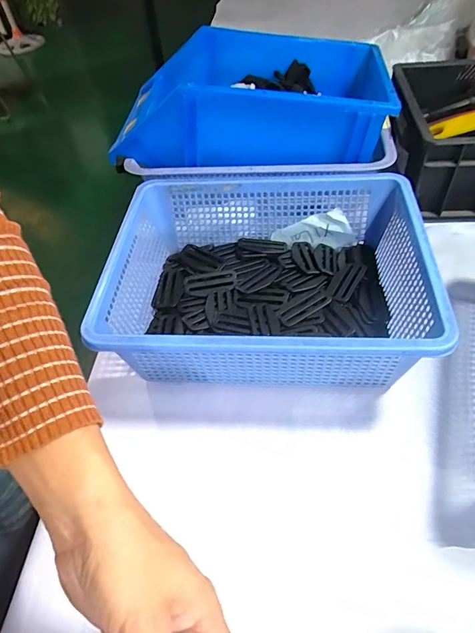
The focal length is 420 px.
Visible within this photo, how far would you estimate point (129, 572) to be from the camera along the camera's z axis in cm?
19.8

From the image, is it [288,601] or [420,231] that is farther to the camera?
[420,231]

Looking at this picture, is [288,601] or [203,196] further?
[203,196]

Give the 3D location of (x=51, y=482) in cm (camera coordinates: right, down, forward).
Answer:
(-9.6, 8.5, 21.7)

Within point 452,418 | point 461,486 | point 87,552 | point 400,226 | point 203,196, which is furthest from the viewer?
point 203,196

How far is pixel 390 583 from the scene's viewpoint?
30.9cm

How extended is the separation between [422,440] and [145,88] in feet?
2.115

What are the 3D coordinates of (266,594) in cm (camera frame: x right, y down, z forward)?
(2.2, 21.3, 32.2)

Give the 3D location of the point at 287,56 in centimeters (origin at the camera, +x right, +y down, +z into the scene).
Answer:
(7.8, -40.7, 65.7)

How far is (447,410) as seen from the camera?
390 mm

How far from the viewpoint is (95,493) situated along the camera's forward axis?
21.3 cm

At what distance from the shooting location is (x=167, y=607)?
199mm

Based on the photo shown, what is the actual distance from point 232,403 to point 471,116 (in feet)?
2.048

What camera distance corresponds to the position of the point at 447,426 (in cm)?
38.2

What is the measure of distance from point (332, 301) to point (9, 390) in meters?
0.323

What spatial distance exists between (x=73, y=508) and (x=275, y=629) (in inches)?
7.69

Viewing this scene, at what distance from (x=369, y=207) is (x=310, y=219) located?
0.229ft

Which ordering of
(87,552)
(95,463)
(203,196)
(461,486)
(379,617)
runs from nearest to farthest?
(87,552), (95,463), (379,617), (461,486), (203,196)

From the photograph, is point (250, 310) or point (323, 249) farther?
point (323, 249)

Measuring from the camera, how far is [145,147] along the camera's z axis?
1.851 feet

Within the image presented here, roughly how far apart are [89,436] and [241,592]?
0.636 ft

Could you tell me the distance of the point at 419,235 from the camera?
410mm

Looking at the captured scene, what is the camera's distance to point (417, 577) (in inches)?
12.22
